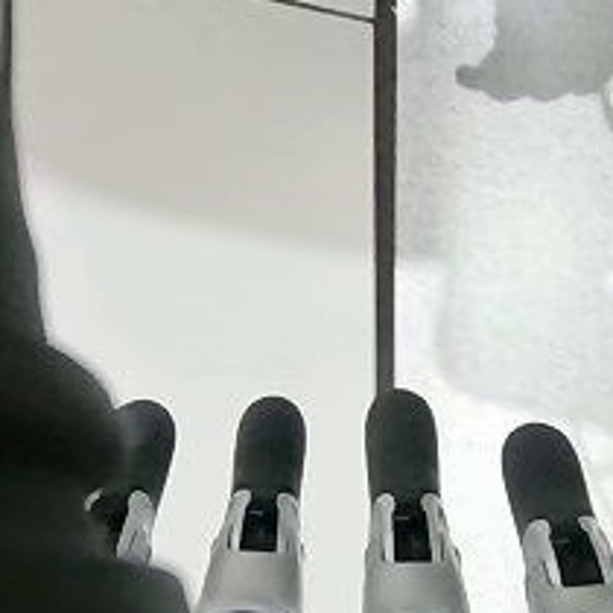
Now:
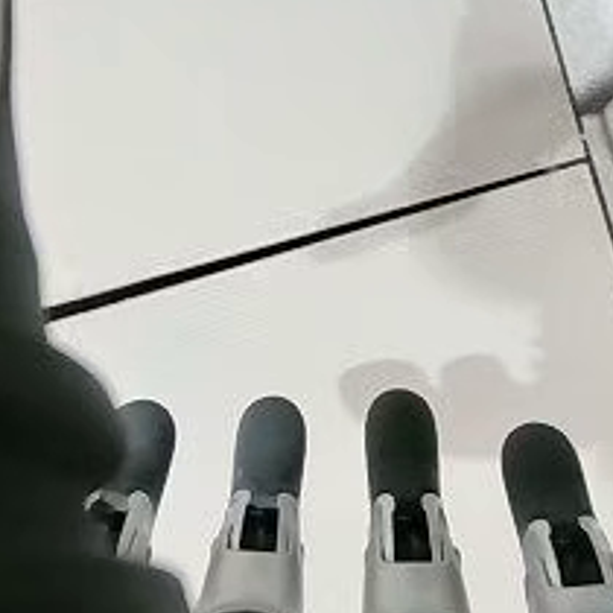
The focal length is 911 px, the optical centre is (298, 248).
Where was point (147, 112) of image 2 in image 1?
out of view
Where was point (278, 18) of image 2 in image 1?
out of view
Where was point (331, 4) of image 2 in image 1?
out of view
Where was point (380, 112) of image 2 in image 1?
out of view
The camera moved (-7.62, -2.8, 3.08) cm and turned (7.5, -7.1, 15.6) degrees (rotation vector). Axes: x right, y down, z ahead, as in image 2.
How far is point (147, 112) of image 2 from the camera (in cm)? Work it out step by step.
Match in image 1: out of view, so can't triangulate
Estimated depth ≈ 23.7 cm
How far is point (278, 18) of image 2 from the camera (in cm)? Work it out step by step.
Match in image 1: out of view, so can't triangulate
Estimated depth ≈ 30.1 cm
